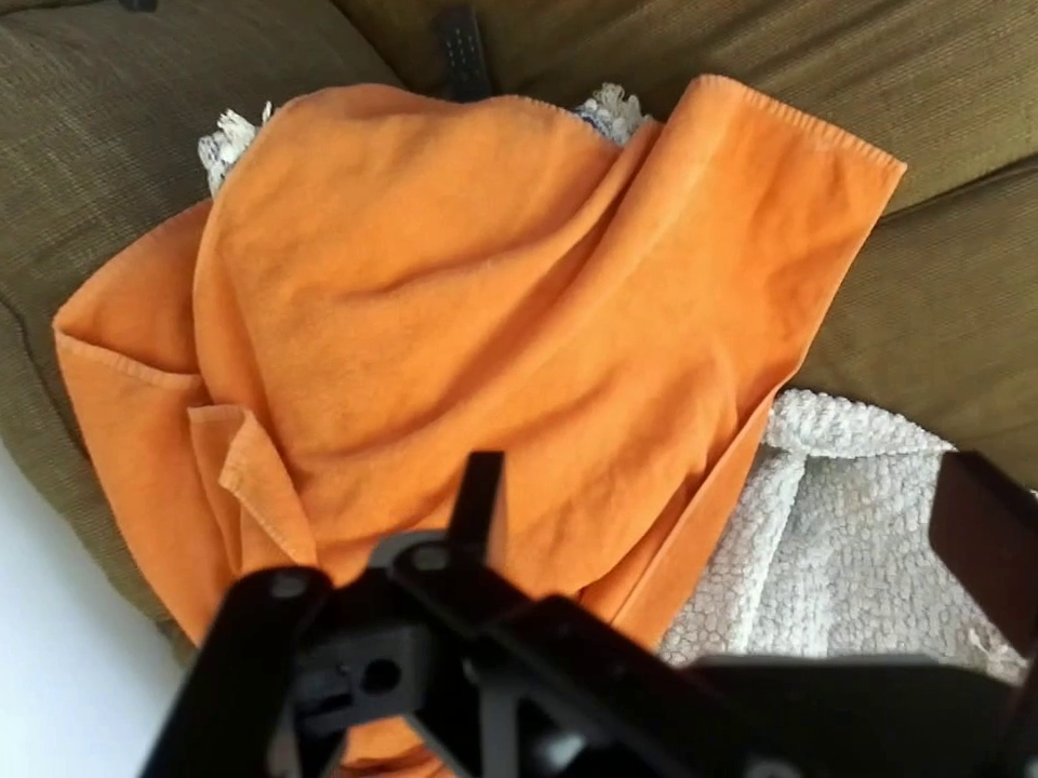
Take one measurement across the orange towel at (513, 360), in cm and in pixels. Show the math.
Physical size ≈ 64.7 cm
Edges: (56, 356), (801, 363)
Size in the image = √((801 − 56)² + (363 − 356)²) = 745 px
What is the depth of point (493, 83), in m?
0.848
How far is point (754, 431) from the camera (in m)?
0.766
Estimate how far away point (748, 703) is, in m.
0.088
